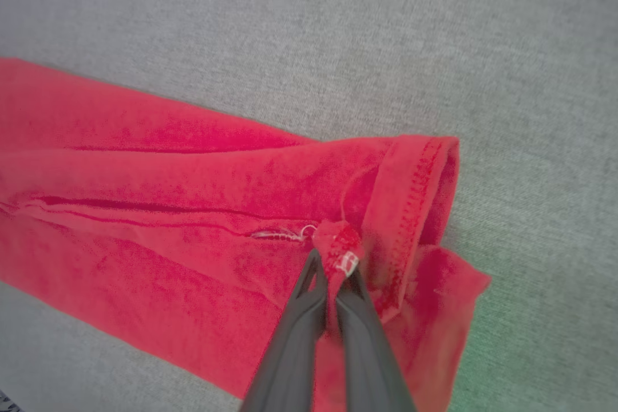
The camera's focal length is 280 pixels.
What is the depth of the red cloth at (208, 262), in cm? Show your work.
Actual size ≈ 12.3 cm
Edge pixels: (189, 370), (234, 116)
Size in pixels = sqrt((234 - 189)^2 + (370 - 116)^2) = 258 px
Depth = focal length * actual size / size in pixels = 280 * 12.3 / 258 = 13.3 cm
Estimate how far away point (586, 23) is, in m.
0.125
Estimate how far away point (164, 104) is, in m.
0.146
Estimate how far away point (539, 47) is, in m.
0.126
